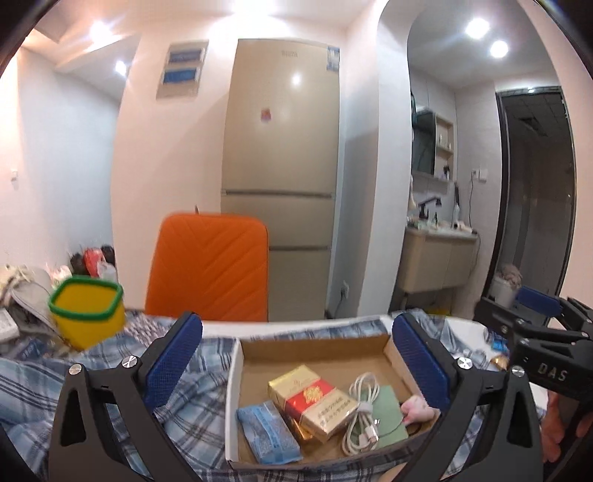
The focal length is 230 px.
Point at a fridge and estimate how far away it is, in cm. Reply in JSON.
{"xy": [281, 178], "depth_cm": 95.4}
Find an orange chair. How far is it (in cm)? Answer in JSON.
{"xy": [209, 267], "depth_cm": 57.0}
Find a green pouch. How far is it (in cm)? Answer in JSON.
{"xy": [385, 419], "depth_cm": 19.0}
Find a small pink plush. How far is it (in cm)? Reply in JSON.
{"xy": [416, 406], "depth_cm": 19.4}
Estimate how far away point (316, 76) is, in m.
0.857
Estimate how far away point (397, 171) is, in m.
1.134
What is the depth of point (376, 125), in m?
1.073
